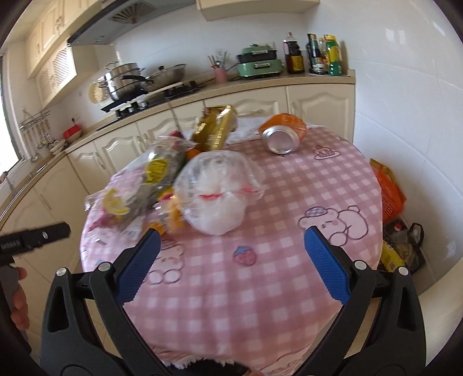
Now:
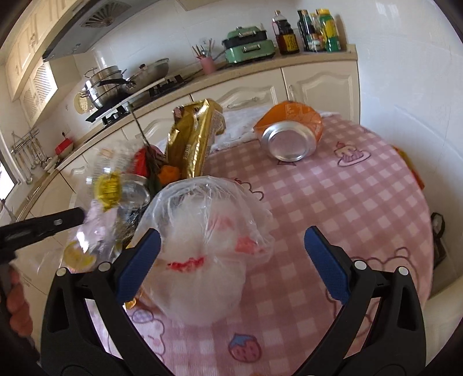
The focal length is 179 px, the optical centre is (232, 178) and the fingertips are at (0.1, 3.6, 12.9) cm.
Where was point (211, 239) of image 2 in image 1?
[226, 183]
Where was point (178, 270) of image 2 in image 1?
[204, 199]
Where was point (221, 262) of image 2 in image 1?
[232, 194]
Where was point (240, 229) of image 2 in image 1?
[244, 179]
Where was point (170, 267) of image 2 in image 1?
[199, 197]
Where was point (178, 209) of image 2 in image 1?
[206, 166]
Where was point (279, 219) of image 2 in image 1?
[270, 184]
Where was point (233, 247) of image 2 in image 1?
[239, 188]
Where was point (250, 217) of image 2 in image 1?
[251, 173]
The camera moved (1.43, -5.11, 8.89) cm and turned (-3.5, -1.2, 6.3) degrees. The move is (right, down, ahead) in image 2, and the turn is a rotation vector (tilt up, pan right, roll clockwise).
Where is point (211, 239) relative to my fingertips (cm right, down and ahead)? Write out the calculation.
In image 1: (226, 183)
Lens distortion: small
Corrected for the turn = (226, 183) rotated by (3.5, 1.2, -6.3) degrees = (230, 173)
Parallax in y = 173 − 239 = -66 px
Pixels from centre = 173 − 178 = -5 px
Depth = (focal length × move down − pixels from centre × move ahead) ÷ parallax = (179 × (-5.11) − (-5) × 8.89) ÷ (-66) = (-914.69 − (-44.45)) ÷ (-66) = -870.24 ÷ (-66) = 13.2 cm
Right of the camera ≈ -1.6 cm
Down from the camera ≈ 4.7 cm
Offset = (right, down, depth) − fingertips = (-1.6, 4.7, 13.2) − (0.1, 3.6, 12.9) = (-1.7, 1.1, 0.3) cm
Would the fingertips close on that exact spot? maybe
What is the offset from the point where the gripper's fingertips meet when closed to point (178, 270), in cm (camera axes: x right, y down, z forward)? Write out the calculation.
In image 1: (204, 199)
Lens distortion: too large to triangulate
Estimated depth ≈ 11.0 cm
Right of the camera ≈ -3.9 cm
Down from the camera ≈ 6.5 cm
Offset = (right, down, depth) − fingertips = (-3.9, 6.5, 11.0) − (0.1, 3.6, 12.9) = (-4.0, 2.9, -1.9) cm
Would the fingertips close on that exact spot? no
